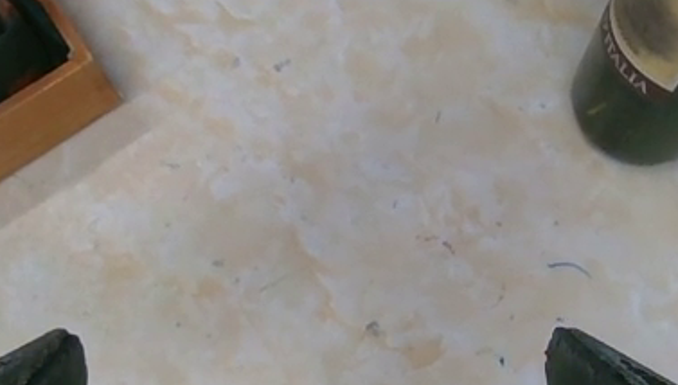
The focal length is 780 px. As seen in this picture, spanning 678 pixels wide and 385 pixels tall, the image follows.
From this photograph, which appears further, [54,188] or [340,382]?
[54,188]

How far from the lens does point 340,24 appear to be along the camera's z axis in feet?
1.454

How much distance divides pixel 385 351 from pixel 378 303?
0.025 metres

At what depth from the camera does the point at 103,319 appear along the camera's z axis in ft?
1.284

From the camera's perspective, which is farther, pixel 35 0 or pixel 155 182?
pixel 155 182

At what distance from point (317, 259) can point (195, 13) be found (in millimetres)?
163

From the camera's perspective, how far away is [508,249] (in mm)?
394

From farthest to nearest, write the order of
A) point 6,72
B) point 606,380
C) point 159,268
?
point 159,268, point 6,72, point 606,380

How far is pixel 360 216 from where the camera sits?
404 millimetres

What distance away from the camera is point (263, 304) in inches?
15.36

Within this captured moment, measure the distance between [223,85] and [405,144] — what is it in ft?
0.347

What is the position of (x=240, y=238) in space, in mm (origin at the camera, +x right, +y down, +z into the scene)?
(-51, 24, 403)

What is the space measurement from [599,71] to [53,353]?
0.988ft

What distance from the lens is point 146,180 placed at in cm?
41.6

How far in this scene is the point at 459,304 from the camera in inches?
15.18

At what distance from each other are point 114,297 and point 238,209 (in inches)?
3.06

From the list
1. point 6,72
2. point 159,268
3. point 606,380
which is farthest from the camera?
point 159,268

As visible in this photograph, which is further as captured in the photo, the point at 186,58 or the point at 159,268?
the point at 186,58

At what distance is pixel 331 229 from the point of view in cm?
40.2

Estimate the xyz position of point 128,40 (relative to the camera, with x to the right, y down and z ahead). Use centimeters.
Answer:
(-11.9, -8.6, 44.6)

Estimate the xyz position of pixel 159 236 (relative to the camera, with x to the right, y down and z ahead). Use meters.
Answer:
(-0.094, 0.023, 0.405)

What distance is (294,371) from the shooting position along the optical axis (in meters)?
0.378

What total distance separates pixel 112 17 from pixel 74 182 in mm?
102
